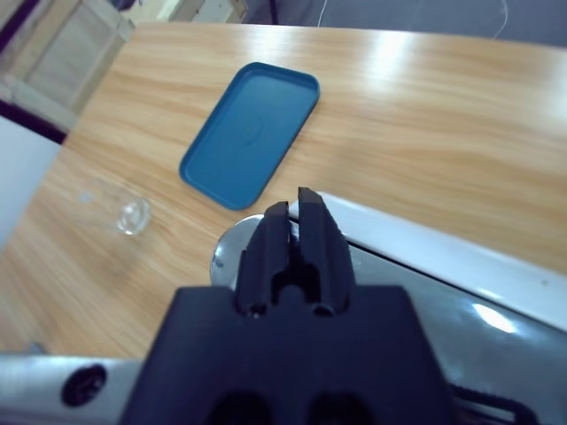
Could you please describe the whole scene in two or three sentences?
A dark gripper points over a light wooden tabletop, with a shiny metallic object and a white strip beneath and beside it. A blue rectangular tray with rounded corners lies further up the table, and a clear glass lies on its side to the left. Beyond the table there is a grey surface and part of a pale wooden structure.
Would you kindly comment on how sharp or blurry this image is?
The image is somewhat soft and blurry overall.
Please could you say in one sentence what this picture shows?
The picture shows a dark robot gripper above a wooden table holding a blue tray, a clear glass and a shiny metallic object.
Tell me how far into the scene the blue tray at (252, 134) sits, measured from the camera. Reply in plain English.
The depth of the blue tray at (252, 134) is 409 mm.
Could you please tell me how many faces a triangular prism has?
A triangular prism has five faces.
